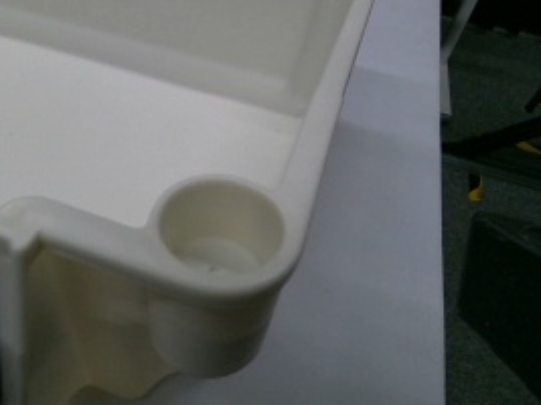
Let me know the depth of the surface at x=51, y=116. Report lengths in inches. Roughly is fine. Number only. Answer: 7
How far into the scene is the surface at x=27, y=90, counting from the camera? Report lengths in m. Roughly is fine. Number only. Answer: 0.20
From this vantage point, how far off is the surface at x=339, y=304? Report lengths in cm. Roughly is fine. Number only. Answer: 15
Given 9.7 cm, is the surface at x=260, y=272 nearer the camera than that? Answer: Yes
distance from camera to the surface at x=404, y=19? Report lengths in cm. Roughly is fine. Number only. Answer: 33
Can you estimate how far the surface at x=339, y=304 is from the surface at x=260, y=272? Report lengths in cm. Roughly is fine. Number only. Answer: 11
